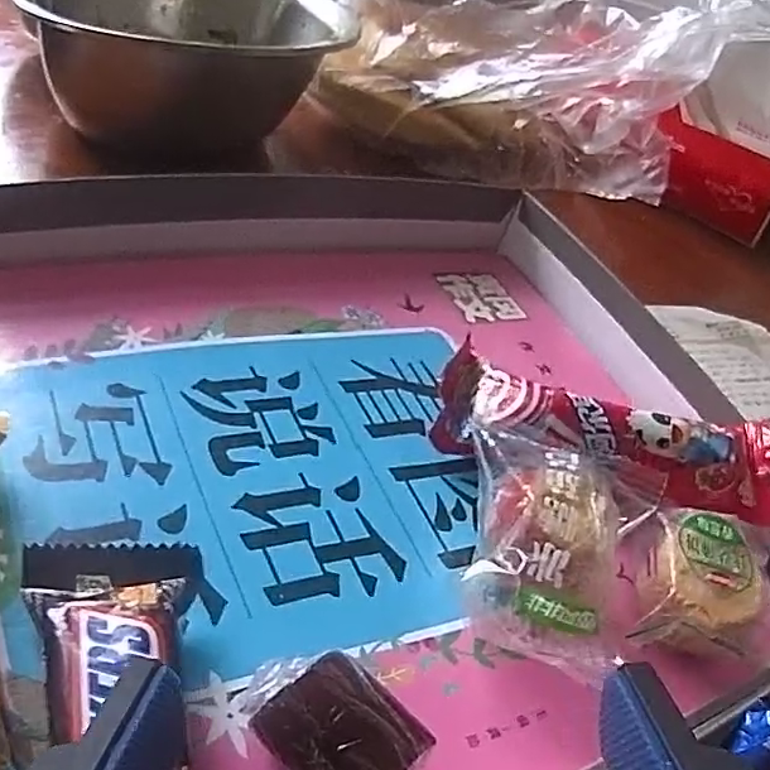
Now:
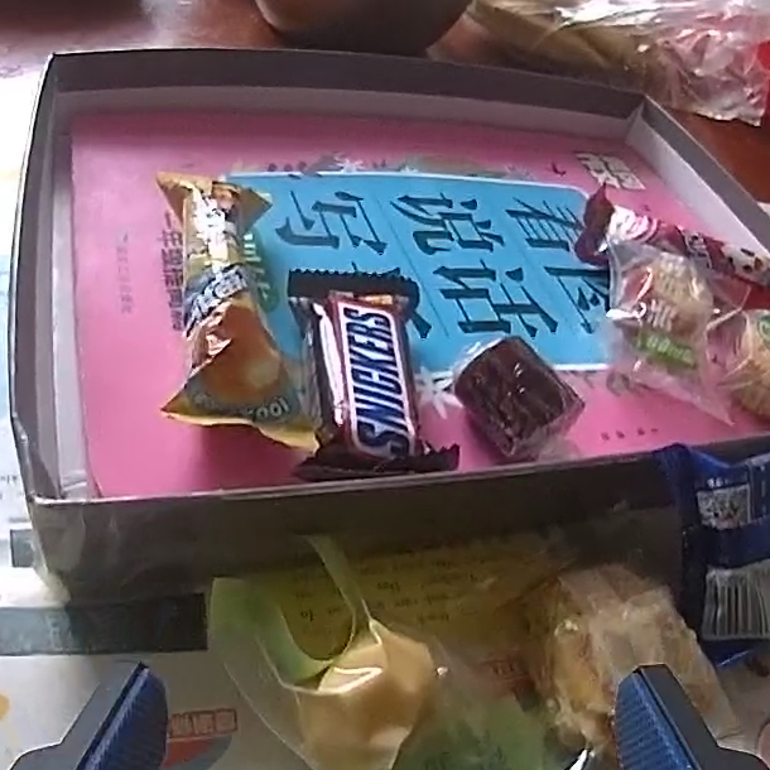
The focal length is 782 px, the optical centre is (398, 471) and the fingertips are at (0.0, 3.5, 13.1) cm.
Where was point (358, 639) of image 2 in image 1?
out of view
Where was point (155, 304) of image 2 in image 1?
out of view
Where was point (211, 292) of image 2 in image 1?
out of view
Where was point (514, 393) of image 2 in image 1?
[329, 754]
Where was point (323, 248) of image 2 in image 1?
[84, 483]
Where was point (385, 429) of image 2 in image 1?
out of view
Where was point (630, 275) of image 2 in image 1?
[504, 494]
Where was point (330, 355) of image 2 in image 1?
[69, 698]
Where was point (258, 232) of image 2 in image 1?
out of view
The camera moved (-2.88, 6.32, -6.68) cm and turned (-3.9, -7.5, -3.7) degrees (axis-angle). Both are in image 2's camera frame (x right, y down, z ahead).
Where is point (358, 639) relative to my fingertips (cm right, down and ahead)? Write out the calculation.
Match in image 1: out of view, so can't triangulate
Depth ≈ 15.9 cm
Right of the camera = (x - centre x) * depth / focal length = (358 - 398) * 15.9 / 782 = -0.8 cm
Down from the camera = (y - centre y) * depth / focal length = (639 - 471) * 15.9 / 782 = 3.4 cm
Offset = (right, down, depth) - fingertips = (-0.8, 3.4, 15.9) - (0.0, 3.5, 13.1) = (-0.8, -0.1, 2.8) cm
Is that point where the fingertips would close? no
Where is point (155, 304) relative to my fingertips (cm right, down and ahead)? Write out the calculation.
Match in image 1: out of view, so can't triangulate
Depth ≈ 22.7 cm
Right of the camera ≈ -7.4 cm
Down from the camera ≈ -5.1 cm
Offset = (right, down, depth) - fingertips = (-7.4, -5.1, 22.7) - (0.0, 3.5, 13.1) = (-7.4, -8.6, 9.6) cm
Is that point where the fingertips would close? no
